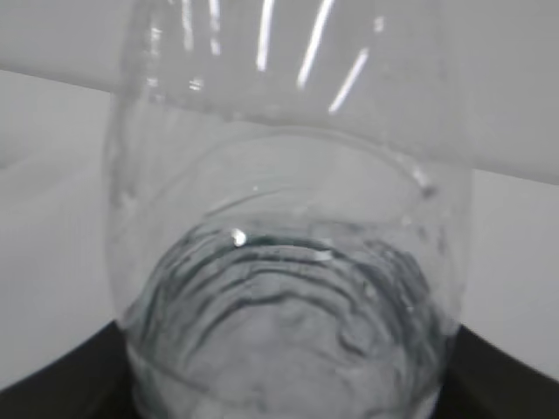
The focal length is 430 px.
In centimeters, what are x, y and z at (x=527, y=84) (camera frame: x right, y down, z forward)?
(22.1, -9.8, 38.8)

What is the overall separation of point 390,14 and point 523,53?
0.120 meters

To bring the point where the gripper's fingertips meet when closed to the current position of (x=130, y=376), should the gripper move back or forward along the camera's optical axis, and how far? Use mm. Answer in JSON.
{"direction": "back", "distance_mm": 47}

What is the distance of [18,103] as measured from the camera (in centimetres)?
53.7

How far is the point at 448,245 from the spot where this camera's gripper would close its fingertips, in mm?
241

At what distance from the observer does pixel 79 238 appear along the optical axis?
0.324 meters

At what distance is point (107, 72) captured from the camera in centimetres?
56.6

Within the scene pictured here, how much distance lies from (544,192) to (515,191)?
0.084ft

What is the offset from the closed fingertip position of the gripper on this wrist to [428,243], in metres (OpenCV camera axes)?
(0.112, 0.013, 0.205)

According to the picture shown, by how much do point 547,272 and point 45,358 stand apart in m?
0.326

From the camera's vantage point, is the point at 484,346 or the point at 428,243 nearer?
the point at 484,346

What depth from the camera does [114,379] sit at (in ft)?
0.227

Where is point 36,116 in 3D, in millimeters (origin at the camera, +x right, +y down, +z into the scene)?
(-286, -90, 504)

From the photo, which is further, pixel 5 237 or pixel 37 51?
pixel 37 51

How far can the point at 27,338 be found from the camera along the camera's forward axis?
0.248m

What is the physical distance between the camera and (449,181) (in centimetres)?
39.5

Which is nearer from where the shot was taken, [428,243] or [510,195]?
[428,243]

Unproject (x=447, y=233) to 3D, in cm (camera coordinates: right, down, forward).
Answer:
(13.0, 3.1, 33.8)

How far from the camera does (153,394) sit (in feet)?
0.287

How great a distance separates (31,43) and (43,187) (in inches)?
12.47

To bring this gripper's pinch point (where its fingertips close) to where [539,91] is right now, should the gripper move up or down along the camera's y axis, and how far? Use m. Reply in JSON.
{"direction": "up", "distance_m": 0.117}

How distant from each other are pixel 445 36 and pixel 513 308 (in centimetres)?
24.0

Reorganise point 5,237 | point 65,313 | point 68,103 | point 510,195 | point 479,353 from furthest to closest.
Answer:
1. point 68,103
2. point 510,195
3. point 5,237
4. point 65,313
5. point 479,353

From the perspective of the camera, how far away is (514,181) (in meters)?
0.409

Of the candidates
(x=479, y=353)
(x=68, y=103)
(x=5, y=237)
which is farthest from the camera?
(x=68, y=103)

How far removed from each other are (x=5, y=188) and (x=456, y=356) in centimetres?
40.8

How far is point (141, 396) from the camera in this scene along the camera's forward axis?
8.0 centimetres
